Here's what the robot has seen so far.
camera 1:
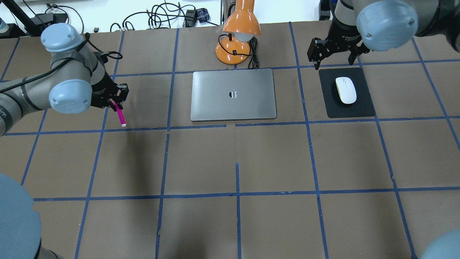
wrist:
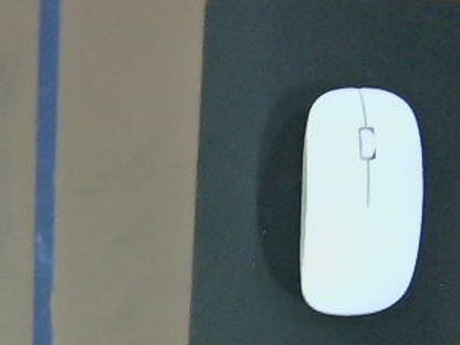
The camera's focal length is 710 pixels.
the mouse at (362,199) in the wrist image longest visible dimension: 4 inches
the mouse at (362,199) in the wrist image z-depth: 13 inches
